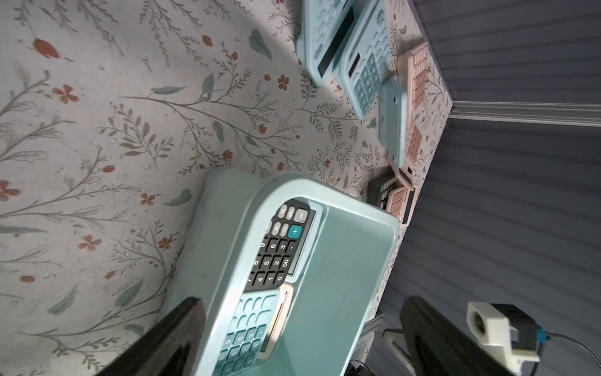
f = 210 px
Name the horizontal side of the gripper, as seen in the picture, where the blue calculator at (362, 65) is.
[A] left
[B] right
B
Looking at the image, is the black calculator at (289, 226) to the left or to the right of the gripper's fingertips?
[A] right
[B] left
B
To move toward the blue calculator at (362, 65), should the gripper go up or down in the image?
[A] down
[B] up
B
